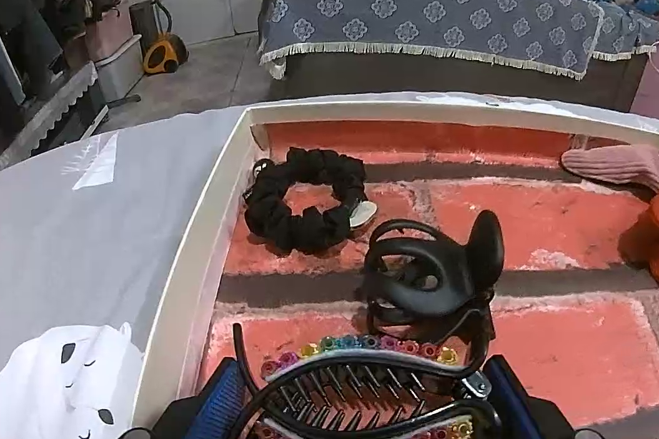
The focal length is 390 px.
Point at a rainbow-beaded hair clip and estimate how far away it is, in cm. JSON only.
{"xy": [352, 400], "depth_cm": 11.2}
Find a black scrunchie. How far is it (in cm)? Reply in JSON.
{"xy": [314, 231], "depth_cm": 16.9}
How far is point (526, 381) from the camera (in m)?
0.132
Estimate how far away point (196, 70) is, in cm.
229.6
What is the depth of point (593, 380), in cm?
13.0
